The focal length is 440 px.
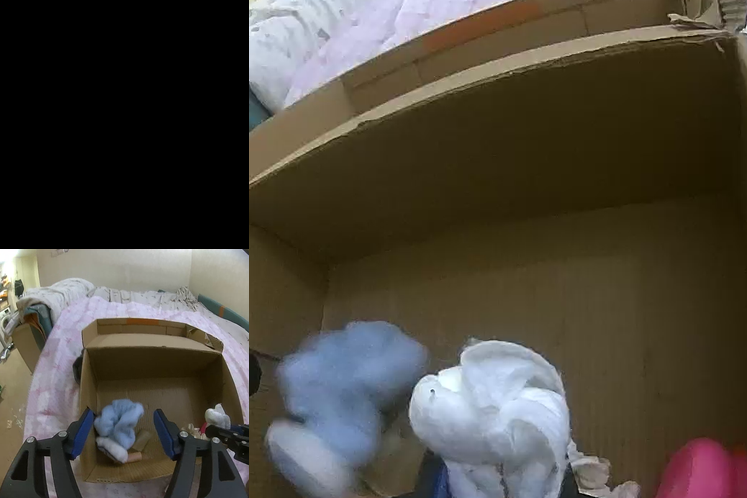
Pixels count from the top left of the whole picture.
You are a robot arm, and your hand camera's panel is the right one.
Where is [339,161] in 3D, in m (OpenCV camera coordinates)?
(-0.076, -0.046, 0.206)

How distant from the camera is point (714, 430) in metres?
0.160

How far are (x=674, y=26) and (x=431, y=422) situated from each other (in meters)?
0.169

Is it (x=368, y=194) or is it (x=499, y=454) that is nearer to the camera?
(x=499, y=454)

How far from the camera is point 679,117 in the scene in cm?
16.7

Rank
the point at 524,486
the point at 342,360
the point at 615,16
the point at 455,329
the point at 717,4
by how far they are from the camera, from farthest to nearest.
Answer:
the point at 615,16
the point at 455,329
the point at 342,360
the point at 717,4
the point at 524,486

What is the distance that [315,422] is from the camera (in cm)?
20.6

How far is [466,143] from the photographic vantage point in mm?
196

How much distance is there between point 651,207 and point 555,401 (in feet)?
0.500

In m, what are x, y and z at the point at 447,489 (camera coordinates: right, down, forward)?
(-0.012, 0.056, 0.093)

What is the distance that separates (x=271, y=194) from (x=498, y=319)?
0.146 metres

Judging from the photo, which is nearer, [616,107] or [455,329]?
[616,107]

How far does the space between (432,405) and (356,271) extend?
216 mm

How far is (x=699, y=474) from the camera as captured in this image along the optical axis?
127mm

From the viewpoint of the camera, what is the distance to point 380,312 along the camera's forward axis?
0.271 meters

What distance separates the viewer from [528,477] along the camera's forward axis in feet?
0.295

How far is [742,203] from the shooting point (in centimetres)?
18.7
